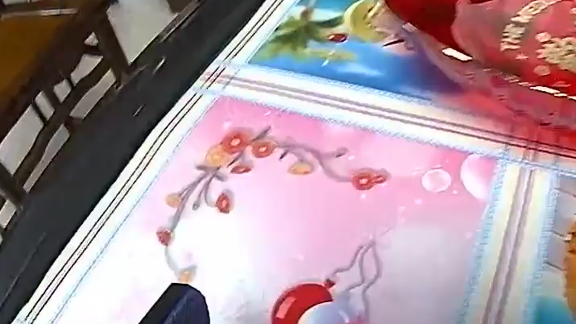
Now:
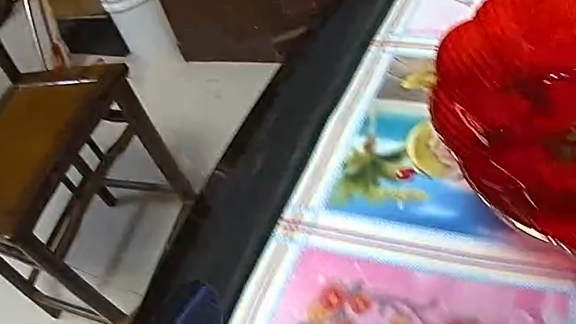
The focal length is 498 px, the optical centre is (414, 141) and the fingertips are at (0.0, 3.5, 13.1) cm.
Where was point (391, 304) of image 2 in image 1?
[295, 151]
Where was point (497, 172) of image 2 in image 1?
[432, 37]
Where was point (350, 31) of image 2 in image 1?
out of view
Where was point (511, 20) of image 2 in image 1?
out of view
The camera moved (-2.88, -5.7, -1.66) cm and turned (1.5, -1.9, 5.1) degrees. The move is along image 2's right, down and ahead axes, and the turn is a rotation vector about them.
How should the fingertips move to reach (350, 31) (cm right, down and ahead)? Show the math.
Match in image 1: out of view, so can't triangulate
Depth: about 34.6 cm
Right of the camera: about -4.5 cm
Down from the camera: about -7.9 cm
Offset = (right, down, depth) - fingertips = (-4.5, -7.9, 34.6) - (0.0, 3.5, 13.1) = (-4.5, -11.4, 21.5) cm
If I closed now, would that point be between the fingertips? no
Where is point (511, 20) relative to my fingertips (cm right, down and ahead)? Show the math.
Match in image 1: out of view, so can't triangulate
Depth: about 26.6 cm
Right of the camera: about 5.4 cm
Down from the camera: about -6.7 cm
Offset = (right, down, depth) - fingertips = (5.4, -6.7, 26.6) - (0.0, 3.5, 13.1) = (5.4, -10.2, 13.5) cm
If I closed now, would that point be between the fingertips? no
